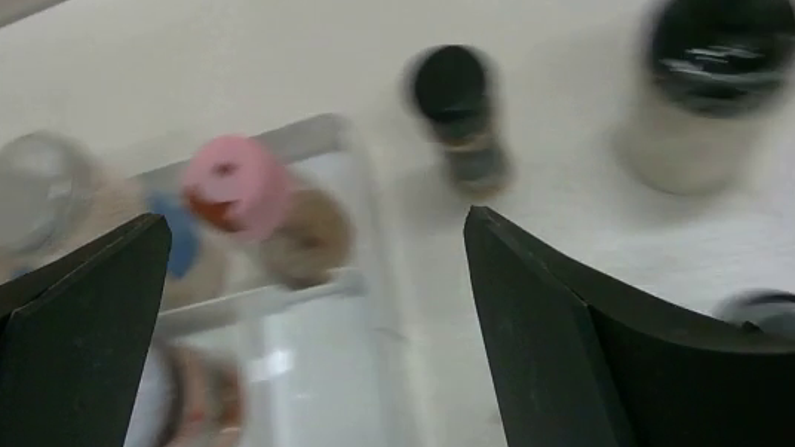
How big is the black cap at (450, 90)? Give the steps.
Actual size: about 4.3 cm
Endpoints: (449, 45), (452, 138)
Size in pixels = sqrt((452 - 449)^2 + (138 - 45)^2) = 93 px
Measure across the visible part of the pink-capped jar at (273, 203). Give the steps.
Actual size: about 4.1 cm
Endpoints: (246, 239), (295, 175)
Size in pixels = sqrt((295 - 246)^2 + (239 - 175)^2) = 81 px
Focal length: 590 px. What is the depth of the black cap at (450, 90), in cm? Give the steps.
Distance from the camera = focal length * actual size / size in pixels = 590 * 4.3 / 93 = 27.3 cm
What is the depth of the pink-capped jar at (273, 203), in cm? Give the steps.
Distance from the camera = focal length * actual size / size in pixels = 590 * 4.1 / 81 = 29.9 cm
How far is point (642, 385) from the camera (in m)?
0.063
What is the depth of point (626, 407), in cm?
6.7
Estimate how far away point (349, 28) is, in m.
0.435
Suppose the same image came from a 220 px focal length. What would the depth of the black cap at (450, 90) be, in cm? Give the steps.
Distance from the camera = focal length * actual size / size in pixels = 220 * 4.3 / 93 = 10.2 cm
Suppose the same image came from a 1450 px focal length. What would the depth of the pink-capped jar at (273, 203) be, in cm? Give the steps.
Distance from the camera = focal length * actual size / size in pixels = 1450 * 4.1 / 81 = 73.4 cm
